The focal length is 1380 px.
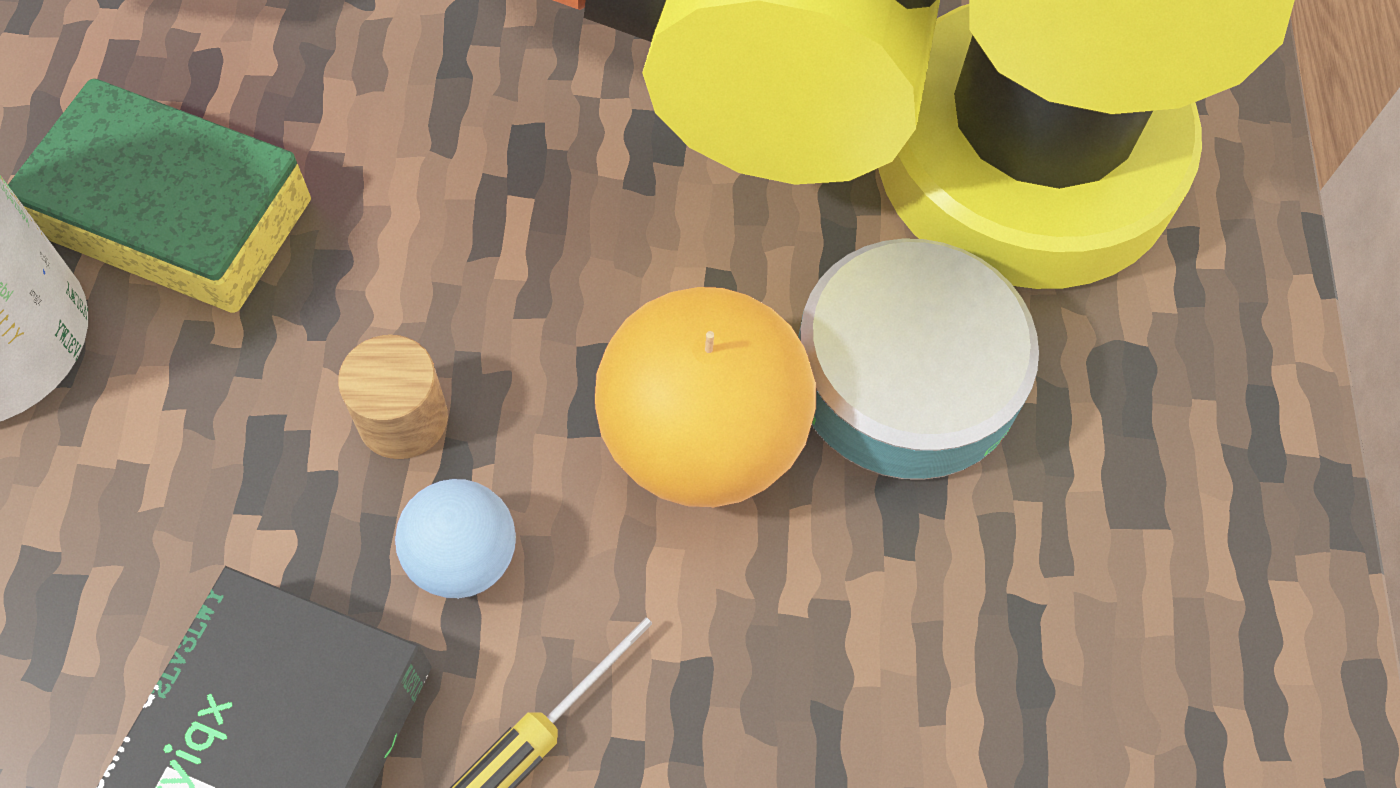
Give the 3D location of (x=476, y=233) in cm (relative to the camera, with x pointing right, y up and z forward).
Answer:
(-8.8, 6.3, 53.9)

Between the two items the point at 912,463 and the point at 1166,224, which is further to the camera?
the point at 1166,224

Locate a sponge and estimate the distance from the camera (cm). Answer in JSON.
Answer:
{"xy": [162, 194], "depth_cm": 50.6}

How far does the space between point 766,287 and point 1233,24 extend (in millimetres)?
196

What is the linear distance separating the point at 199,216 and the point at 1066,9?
0.311 m

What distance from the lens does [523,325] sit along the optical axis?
0.522m

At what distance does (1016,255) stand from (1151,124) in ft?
0.255

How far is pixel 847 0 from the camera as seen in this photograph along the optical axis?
0.426 metres

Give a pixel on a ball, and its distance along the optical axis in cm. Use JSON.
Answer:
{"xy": [455, 538], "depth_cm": 44.4}

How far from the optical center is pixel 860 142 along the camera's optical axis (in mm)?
472

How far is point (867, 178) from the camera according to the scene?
0.556 metres

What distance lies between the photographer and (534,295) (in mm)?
528

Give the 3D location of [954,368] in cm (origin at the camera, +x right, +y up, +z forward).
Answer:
(8.9, 0.9, 48.0)

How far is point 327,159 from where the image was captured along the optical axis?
55.2 cm

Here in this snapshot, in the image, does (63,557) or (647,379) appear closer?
(647,379)

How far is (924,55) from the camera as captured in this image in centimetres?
45.9

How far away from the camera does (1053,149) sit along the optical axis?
19.49 inches

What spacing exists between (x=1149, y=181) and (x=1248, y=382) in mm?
85
